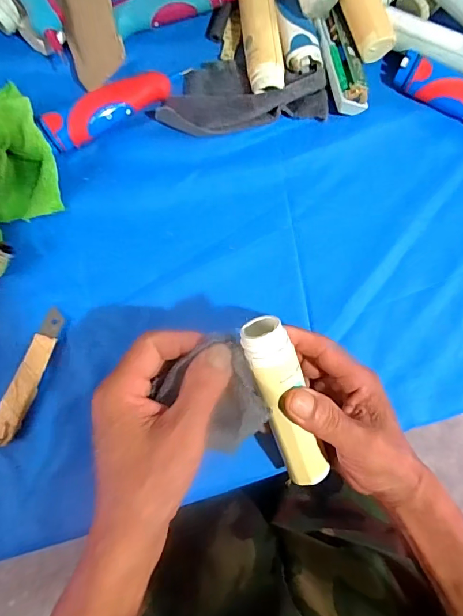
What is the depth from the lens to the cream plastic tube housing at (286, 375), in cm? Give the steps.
Edge pixels: (257, 317), (317, 484)
Actual span across the view ≈ 12.9 cm
Span in pixels = sqrt((317 - 257)^2 + (484 - 317)^2) = 177 px
Focal length ≈ 400 px
Distance = focal length * actual span / span in pixels = 400 * 12.9 / 177 = 29.2 cm
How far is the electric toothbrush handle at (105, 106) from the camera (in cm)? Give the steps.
Edge pixels: (47, 137), (169, 79)
Actual span across the view ≈ 12.1 cm
Span in pixels = sqrt((169 - 47)^2 + (137 - 79)^2) = 135 px
Distance = focal length * actual span / span in pixels = 400 * 12.1 / 135 = 35.9 cm
